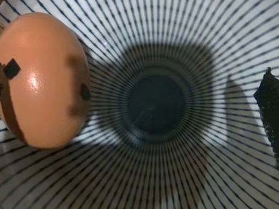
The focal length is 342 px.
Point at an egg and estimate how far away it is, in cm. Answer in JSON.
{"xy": [41, 78], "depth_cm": 13.1}
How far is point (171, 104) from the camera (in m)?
0.182
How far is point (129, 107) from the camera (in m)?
0.179
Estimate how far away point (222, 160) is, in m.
0.182
